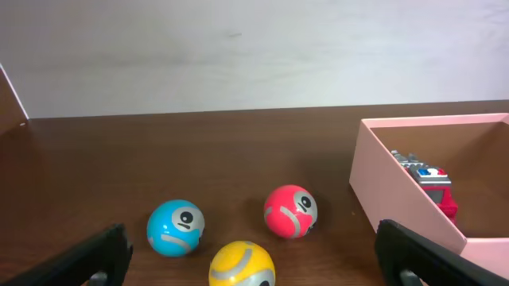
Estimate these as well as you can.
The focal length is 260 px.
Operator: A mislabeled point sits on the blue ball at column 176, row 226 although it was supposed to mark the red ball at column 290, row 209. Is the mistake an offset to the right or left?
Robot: Left.
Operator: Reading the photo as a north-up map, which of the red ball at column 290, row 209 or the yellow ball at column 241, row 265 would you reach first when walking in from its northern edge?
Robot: The red ball.
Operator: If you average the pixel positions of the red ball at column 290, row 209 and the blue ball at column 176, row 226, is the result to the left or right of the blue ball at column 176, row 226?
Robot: Right.
